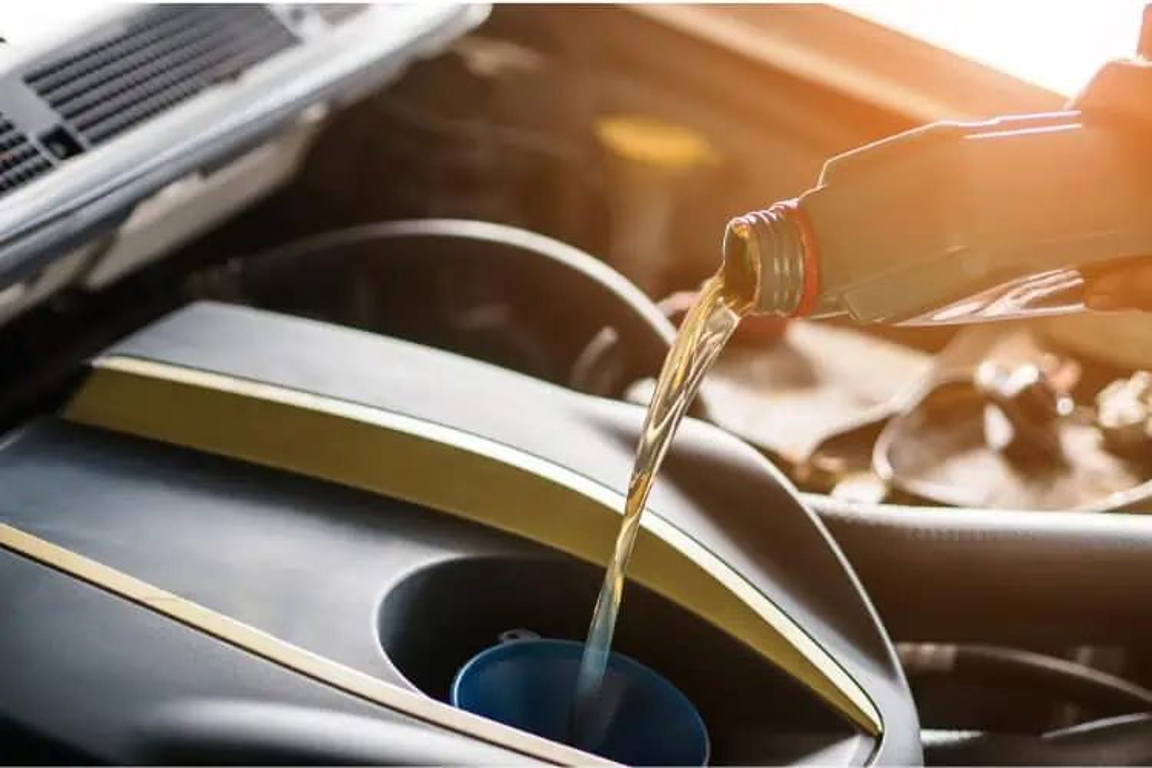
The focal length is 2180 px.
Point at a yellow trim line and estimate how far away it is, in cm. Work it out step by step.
Position in the image: (452, 492)
Opposite edges: (96, 363), (876, 713)
Apparent size = √((876 − 96)² + (713 − 363)²) = 855 px
True size ≈ 33.9 cm
Depth = focal length × true size / apparent size = 2180 × 33.9 / 855 = 86.4 cm
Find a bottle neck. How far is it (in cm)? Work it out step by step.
Position in the image: (770, 261)
Opposite edges: (758, 211), (784, 315)
Apparent size = √((784 − 758)² + (315 − 211)²) = 107 px
True size ≈ 3.5 cm
Depth = focal length × true size / apparent size = 2180 × 3.5 / 107 = 71.3 cm
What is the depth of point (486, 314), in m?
1.15
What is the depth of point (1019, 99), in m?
1.20
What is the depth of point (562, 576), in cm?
84.8
